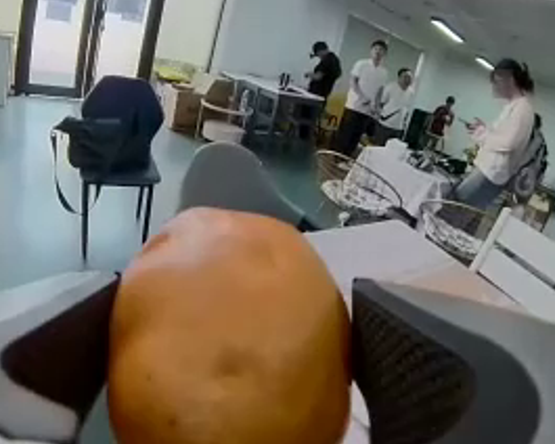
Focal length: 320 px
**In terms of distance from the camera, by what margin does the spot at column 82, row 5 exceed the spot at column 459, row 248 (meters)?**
0.87

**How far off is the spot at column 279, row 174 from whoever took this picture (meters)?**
2.85

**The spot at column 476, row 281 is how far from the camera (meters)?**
0.71

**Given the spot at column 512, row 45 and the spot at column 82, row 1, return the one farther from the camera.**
spot at column 512, row 45

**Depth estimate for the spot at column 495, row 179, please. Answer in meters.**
1.59

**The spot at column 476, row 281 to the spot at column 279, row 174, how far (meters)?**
2.26

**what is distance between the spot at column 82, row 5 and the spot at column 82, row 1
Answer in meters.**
0.04

